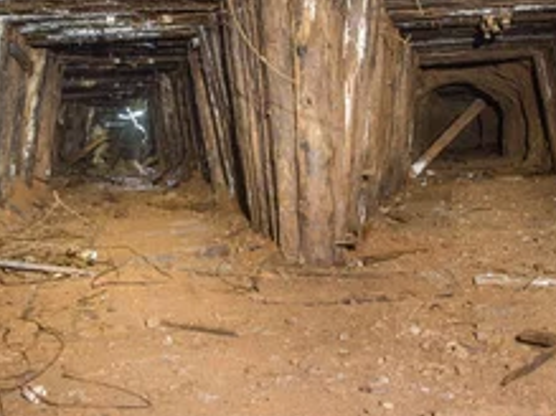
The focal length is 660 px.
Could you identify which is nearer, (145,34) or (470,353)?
(470,353)

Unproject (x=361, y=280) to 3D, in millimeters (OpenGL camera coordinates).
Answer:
(626, -535, -5534)

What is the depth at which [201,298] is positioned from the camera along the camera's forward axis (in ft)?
16.8

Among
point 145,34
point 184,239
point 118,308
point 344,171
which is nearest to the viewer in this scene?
point 118,308

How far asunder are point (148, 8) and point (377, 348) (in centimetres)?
480

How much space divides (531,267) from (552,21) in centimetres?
442

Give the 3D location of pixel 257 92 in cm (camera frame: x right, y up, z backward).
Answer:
(-22, 113, -628)

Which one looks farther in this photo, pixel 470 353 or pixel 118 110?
pixel 118 110

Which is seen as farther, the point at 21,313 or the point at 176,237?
the point at 176,237

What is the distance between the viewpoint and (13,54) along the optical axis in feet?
26.4

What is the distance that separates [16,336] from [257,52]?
122 inches

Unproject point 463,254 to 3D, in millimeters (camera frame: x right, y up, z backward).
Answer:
(1590, -363, -6224)

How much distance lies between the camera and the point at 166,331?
440cm

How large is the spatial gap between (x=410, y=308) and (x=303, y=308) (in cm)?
72

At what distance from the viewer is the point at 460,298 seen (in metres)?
5.05

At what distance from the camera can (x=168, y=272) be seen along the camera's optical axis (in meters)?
5.83

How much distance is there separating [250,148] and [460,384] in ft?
12.8

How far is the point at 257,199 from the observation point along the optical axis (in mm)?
7044

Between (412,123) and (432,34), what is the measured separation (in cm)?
235

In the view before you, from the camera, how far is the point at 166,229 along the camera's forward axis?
7693 millimetres

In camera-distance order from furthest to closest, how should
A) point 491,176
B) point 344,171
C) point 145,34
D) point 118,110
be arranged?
point 118,110
point 491,176
point 145,34
point 344,171

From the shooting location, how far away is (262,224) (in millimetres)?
6896

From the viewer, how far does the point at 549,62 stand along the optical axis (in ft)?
33.6
